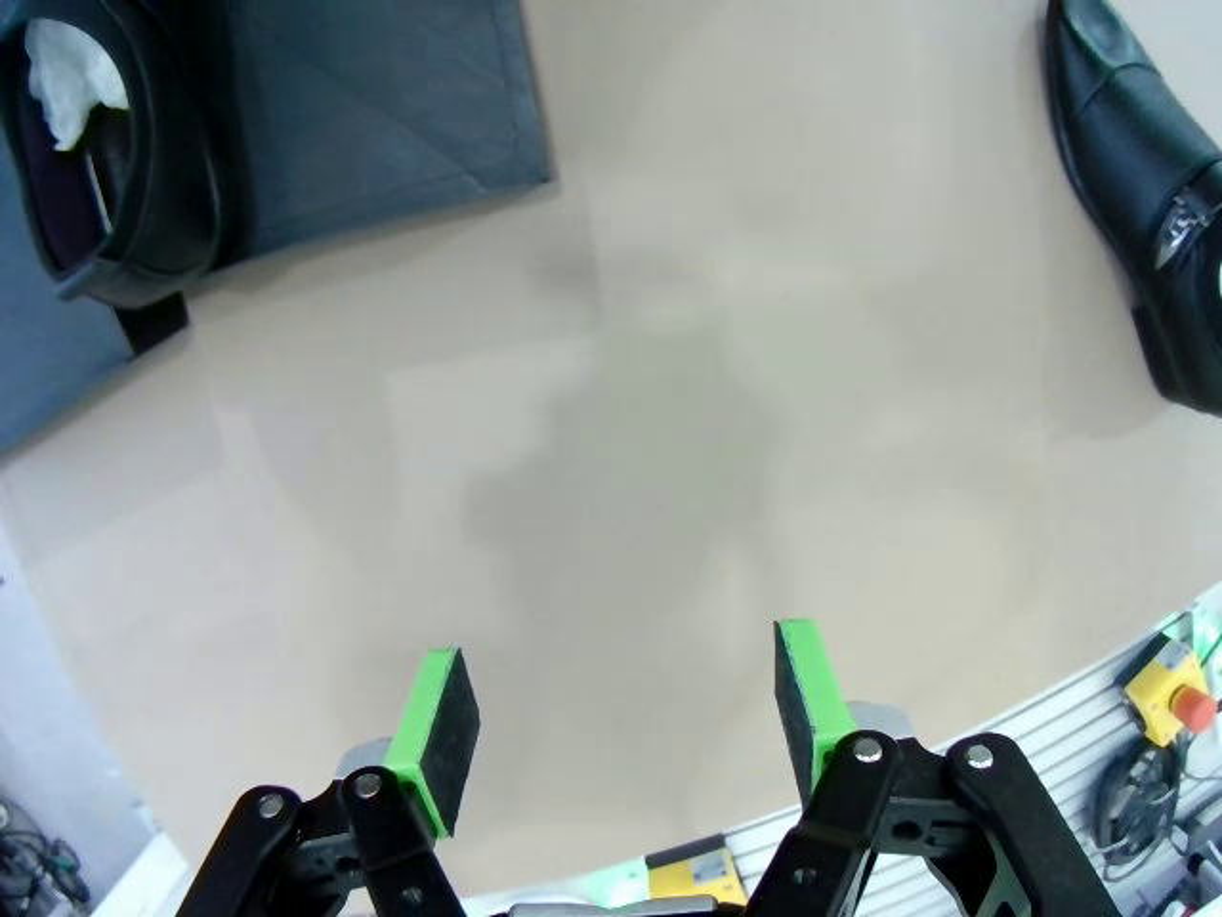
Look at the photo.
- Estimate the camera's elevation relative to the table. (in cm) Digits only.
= 34.5
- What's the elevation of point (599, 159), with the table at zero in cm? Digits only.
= 0.0
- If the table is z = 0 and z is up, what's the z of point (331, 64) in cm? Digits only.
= 7.5
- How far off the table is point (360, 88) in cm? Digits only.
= 7.4
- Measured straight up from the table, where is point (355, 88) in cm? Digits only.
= 7.4
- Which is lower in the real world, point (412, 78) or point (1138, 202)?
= point (1138, 202)
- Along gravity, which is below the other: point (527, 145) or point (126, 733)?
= point (126, 733)
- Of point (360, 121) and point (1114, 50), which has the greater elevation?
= point (360, 121)
